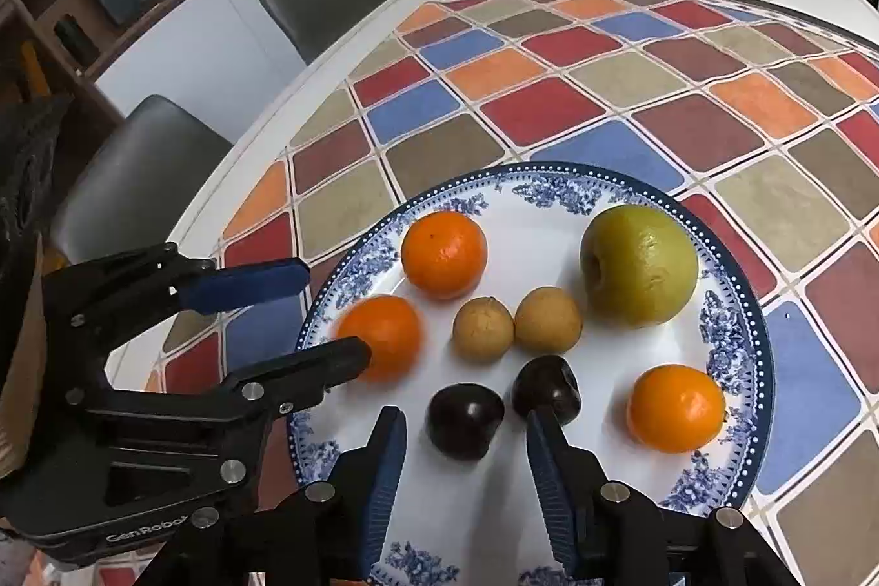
Input: Tallying items from right to left across the image, does the dark round fruit seen at (465, 414) get tallied before the green apple?
Output: no
Input: Which is nearer the left edge of the frame, the green apple or the dark round fruit seen at (465, 414)?
Output: the dark round fruit
